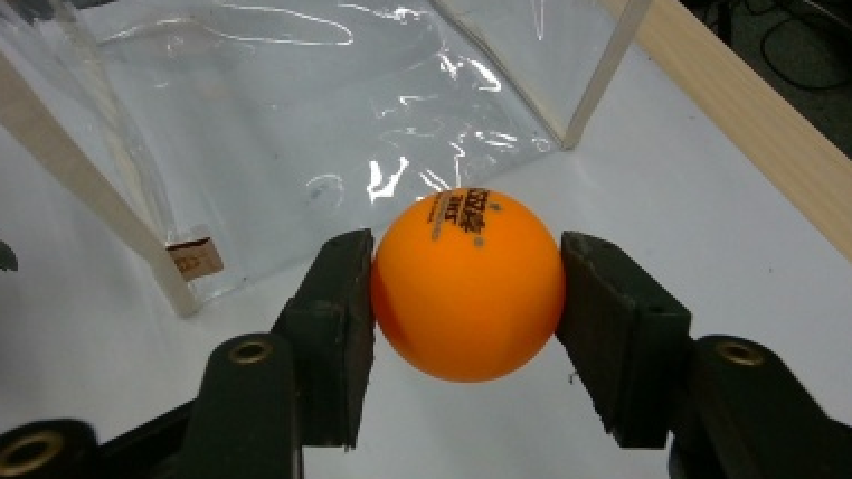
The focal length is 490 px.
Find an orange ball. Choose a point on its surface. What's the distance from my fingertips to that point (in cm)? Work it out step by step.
Where the fingertips would meet: at (464, 269), depth ~ 11.2 cm
Orange ball: at (468, 276), depth ~ 7.2 cm
Forward = object depth - fingertip depth = 7.2 - 11.2 = -4.0 cm
Right of the fingertips ~ -0.3 cm
Down from the fingertips ~ -0.1 cm
Total distance = sqrt(forward**2 + right**2 + down**2) = sqrt((-4.0)**2 + (-0.3)**2 + (-0.1)**2) = 4.0 cm
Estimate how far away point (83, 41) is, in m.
0.31
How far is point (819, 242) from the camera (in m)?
0.30
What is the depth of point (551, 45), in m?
0.35
